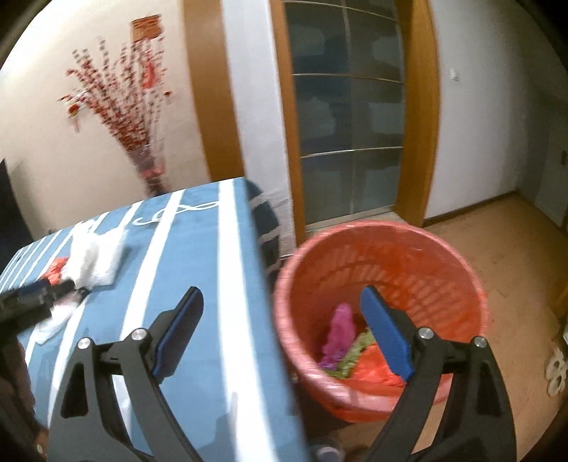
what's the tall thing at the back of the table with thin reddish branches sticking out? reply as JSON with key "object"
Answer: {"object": "vase of dried branches"}
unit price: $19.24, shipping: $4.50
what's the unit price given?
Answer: The unit price is $19.24.
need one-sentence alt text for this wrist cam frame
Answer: A robot gripper's view of a room with a blue and white striped table beside a round red basket holding a few colorful items.
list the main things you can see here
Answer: A striped table covering, a vase of dried red branches, a red basket with colorful items inside, crumpled white items, a glass-paneled door and black gripper parts.
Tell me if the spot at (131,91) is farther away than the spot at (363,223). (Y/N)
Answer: Y
